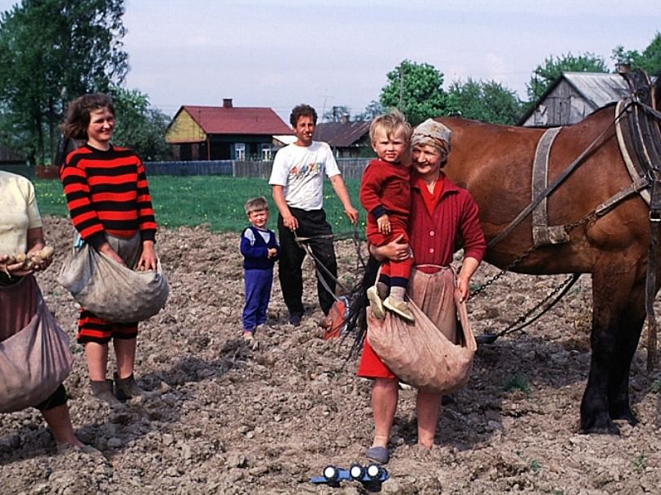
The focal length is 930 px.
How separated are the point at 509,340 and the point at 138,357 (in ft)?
9.00

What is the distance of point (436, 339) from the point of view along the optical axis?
14.3 feet

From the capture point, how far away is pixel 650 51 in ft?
230

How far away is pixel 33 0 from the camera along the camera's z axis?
45538mm

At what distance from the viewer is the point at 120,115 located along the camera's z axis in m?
56.5

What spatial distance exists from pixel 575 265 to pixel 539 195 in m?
0.45

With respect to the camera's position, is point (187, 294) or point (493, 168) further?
point (187, 294)

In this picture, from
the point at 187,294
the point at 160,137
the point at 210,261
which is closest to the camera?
the point at 187,294

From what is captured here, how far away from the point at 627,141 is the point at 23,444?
3.52 meters

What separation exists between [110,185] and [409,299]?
1.88 meters

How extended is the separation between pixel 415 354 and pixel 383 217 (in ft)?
2.14

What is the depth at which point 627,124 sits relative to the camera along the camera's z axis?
197 inches

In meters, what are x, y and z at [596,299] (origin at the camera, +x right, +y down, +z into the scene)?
(1.46, 0.29, 5.03)

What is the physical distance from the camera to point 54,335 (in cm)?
446

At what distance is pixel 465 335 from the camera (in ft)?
14.7

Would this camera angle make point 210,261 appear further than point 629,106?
Yes

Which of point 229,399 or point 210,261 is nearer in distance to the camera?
point 229,399

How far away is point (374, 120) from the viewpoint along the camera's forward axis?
4172 millimetres

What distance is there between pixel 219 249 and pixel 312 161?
191 inches

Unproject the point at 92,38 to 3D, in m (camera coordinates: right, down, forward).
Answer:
(-11.57, -10.24, 46.17)

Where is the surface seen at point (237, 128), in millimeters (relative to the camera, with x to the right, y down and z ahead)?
(-7289, -9303, 73442)

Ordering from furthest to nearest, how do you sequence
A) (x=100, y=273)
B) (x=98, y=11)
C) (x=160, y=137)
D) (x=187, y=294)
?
(x=160, y=137)
(x=98, y=11)
(x=187, y=294)
(x=100, y=273)

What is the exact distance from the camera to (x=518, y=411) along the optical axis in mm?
5434
